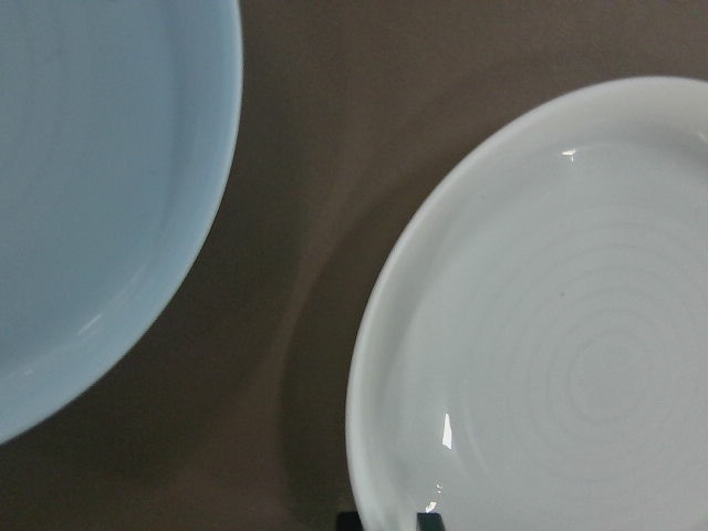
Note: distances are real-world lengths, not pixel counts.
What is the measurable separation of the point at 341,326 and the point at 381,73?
85 mm

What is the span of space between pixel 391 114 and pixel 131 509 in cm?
15.6

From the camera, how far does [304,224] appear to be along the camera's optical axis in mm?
171

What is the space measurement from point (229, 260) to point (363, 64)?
0.076 metres

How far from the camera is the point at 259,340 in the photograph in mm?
173

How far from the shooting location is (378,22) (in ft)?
0.547

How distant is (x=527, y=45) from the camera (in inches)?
6.96

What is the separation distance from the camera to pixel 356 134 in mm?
170

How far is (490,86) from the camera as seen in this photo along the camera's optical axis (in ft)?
0.578

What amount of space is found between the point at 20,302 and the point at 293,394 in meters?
0.087

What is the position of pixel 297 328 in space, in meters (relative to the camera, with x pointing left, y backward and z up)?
(0.019, -0.175, -0.018)

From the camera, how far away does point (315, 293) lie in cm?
17.5

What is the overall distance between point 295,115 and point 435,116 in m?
0.046

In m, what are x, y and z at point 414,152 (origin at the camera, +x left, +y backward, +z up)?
(-0.020, -0.174, 0.041)

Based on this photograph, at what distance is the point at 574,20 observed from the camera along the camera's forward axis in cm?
17.9

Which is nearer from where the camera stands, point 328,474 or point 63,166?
point 63,166

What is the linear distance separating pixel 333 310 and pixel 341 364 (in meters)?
0.019

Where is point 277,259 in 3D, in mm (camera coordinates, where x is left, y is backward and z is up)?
(25, -171, 5)

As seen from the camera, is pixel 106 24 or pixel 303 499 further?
pixel 303 499

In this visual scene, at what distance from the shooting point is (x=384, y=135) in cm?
17.2
